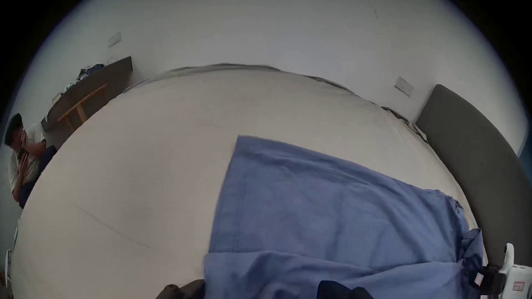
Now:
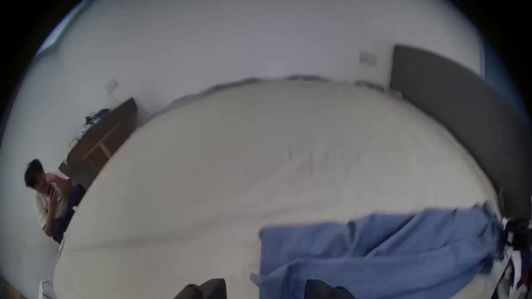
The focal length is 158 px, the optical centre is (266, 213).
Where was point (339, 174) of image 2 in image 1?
out of view
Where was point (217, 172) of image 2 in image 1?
[141, 243]
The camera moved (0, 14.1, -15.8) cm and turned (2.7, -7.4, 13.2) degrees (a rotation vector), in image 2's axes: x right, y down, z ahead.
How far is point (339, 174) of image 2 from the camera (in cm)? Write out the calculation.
Same point in image 1: out of view, so can't triangulate
Estimated depth: about 25.6 cm
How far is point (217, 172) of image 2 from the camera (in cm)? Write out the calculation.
Same point in image 1: (141, 243)
Lens distortion: too large to triangulate
Estimated depth: about 29.1 cm
